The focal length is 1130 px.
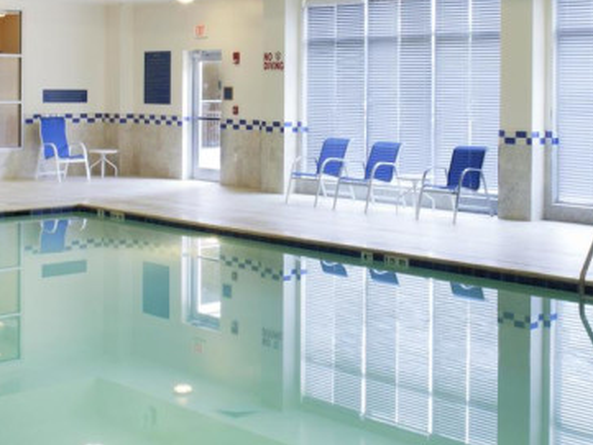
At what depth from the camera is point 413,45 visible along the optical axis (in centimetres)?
1236

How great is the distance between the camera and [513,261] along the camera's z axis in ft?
27.6

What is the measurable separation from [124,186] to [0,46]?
2526 millimetres

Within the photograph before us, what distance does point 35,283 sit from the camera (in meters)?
8.29

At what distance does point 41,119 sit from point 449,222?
6338 mm

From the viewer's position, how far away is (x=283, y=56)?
1339 cm

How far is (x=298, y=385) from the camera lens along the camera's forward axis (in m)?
5.70

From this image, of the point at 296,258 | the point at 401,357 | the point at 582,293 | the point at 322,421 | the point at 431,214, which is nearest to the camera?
the point at 322,421

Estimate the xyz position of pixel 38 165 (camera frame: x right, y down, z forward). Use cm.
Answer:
(-343, -76, 1517)

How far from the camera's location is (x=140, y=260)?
9371 mm

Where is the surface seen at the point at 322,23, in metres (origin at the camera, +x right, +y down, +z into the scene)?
(0.31, -2.30, 13.33)

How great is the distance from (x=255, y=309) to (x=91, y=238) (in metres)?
3.42

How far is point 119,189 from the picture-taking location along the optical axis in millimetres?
13700

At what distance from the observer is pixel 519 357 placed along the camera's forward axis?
246 inches

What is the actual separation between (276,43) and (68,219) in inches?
134

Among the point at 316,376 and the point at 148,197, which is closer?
the point at 316,376

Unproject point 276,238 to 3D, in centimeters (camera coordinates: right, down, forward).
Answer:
(-17, 14, 989)

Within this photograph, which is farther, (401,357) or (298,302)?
(298,302)

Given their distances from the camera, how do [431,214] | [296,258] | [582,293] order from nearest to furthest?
[582,293], [296,258], [431,214]

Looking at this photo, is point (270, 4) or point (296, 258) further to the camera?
point (270, 4)

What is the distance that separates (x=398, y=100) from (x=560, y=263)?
15.1 feet

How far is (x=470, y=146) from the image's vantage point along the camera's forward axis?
36.8 ft

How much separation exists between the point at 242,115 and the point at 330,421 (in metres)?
9.34
